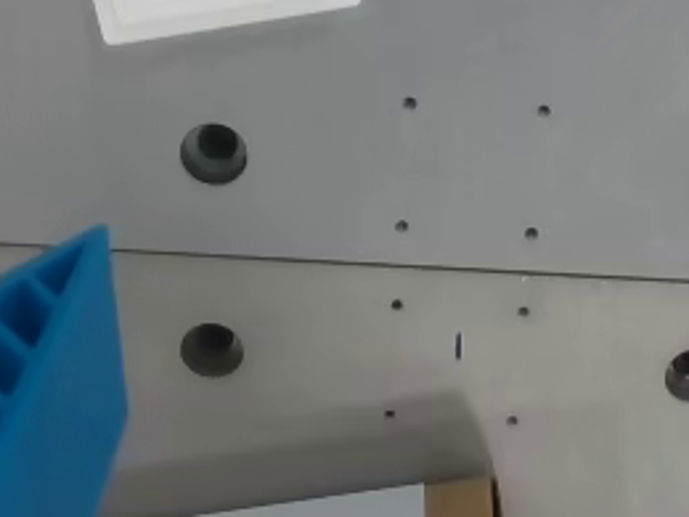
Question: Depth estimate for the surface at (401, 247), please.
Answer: 44.4 centimetres

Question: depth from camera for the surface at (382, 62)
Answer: 42.1 centimetres

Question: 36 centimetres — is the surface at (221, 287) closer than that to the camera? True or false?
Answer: false

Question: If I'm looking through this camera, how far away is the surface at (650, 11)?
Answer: 41.2 centimetres

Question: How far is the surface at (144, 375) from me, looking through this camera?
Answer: 46.5 centimetres

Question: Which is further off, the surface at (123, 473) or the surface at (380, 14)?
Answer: the surface at (123, 473)

